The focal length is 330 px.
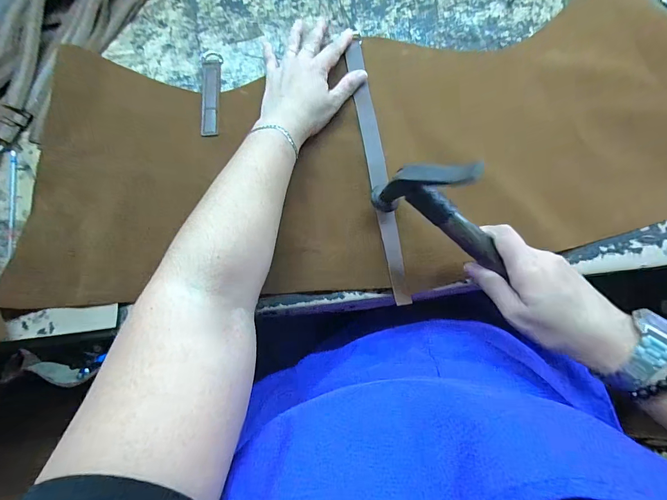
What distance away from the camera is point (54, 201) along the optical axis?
371mm

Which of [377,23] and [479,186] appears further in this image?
[377,23]

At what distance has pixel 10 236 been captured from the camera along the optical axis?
369 mm

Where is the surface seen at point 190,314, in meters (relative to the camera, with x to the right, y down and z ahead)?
(-0.089, 0.040, 0.204)

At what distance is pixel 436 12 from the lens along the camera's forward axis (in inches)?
16.57

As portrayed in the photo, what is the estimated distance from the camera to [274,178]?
30.1 cm

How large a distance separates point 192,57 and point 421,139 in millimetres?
303

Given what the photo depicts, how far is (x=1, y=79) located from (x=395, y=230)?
49.0 centimetres

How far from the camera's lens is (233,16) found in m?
0.42

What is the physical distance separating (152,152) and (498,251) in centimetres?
39.4

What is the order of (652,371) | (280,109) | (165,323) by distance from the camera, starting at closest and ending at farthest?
(165,323), (652,371), (280,109)

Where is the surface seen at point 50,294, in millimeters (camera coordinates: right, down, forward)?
(-299, 47, 346)

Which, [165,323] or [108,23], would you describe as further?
[108,23]

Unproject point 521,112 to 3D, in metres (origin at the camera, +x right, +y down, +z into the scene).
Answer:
(0.224, -0.163, 0.390)

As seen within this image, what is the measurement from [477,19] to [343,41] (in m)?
0.18

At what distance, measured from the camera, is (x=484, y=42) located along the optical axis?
0.41 metres

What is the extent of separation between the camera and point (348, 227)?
1.174 ft

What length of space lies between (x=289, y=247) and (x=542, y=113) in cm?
33.8

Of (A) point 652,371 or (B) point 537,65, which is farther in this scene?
(B) point 537,65

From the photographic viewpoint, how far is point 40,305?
0.34 metres

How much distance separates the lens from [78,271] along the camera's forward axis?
352 mm

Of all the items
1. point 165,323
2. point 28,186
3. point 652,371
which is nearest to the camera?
point 165,323

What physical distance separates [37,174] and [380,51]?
17.07 inches
